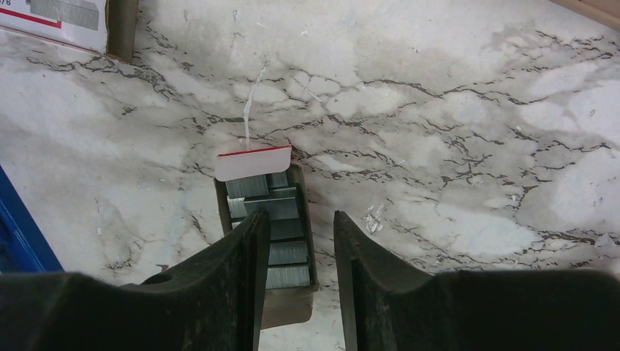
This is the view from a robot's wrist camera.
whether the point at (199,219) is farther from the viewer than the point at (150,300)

yes

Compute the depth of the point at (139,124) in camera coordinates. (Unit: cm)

It's about 15.1cm away.

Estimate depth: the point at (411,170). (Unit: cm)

Approximately 15.6cm.

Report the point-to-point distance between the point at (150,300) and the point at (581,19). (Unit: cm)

roughly 18.9cm

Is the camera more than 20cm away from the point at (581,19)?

no

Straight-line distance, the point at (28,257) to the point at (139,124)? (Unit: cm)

approx 9.2cm

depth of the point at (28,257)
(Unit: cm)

The point at (28,257) sits about 16.1cm away.

